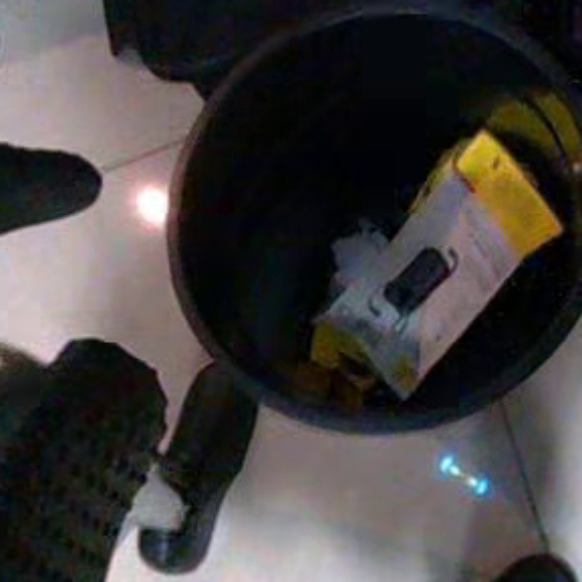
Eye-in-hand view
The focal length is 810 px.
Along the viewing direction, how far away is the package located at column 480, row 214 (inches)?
22.4 in.
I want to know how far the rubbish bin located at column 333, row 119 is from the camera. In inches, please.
21.9 in.
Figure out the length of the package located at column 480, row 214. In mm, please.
184 mm.
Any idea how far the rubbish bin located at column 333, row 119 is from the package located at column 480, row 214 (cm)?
12.2 cm.
